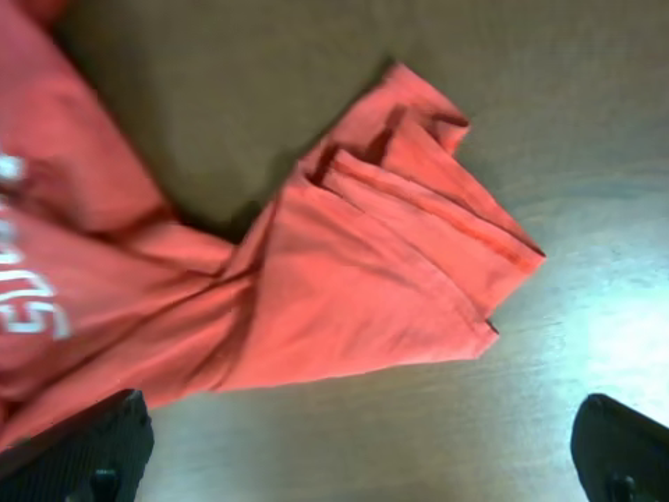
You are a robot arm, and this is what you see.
Going straight from point <126, 112> to the bunched cloth at <365, 265> covers 17.5 cm.
The z-distance from the camera to the bunched cloth at <365, 265> is 28.2 cm.
Point <126, 112> sits 28.4 cm from the camera.
Point <39, 140> is at a depth of 26.9 cm.
